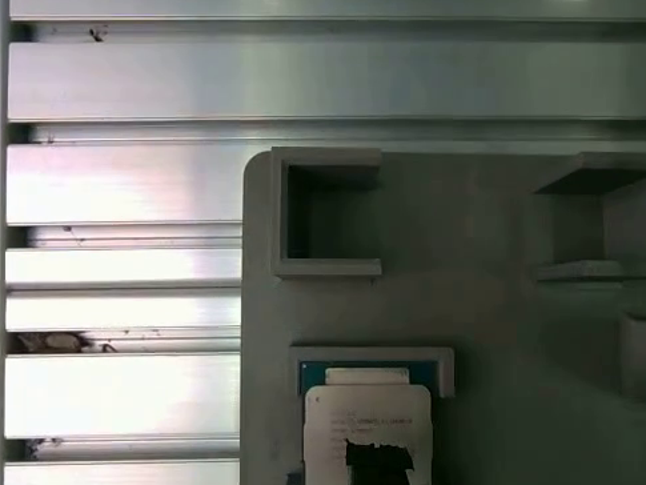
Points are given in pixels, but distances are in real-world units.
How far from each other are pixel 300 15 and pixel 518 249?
12.3cm

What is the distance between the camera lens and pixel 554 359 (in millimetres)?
189

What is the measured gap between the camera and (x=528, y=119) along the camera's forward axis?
0.204 m

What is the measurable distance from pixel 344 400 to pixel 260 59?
132 millimetres

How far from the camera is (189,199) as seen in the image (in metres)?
0.203

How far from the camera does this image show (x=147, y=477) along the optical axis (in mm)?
194

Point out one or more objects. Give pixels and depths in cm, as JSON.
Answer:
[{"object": "grey plastic fixture", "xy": [533, 391], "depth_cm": 18.9}, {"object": "cpu", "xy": [368, 420], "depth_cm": 17.4}]

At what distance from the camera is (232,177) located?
0.667ft

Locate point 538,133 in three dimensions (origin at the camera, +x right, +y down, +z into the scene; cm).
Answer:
(8.5, -4.3, 20.5)

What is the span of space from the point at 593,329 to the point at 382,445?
0.298ft

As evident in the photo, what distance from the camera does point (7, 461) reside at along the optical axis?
0.647 ft

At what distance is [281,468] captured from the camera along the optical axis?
18.6 cm

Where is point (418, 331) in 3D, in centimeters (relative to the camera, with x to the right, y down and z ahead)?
(3.5, 3.2, 19.1)

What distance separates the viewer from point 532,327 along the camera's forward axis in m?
0.190

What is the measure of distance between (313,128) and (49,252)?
111mm
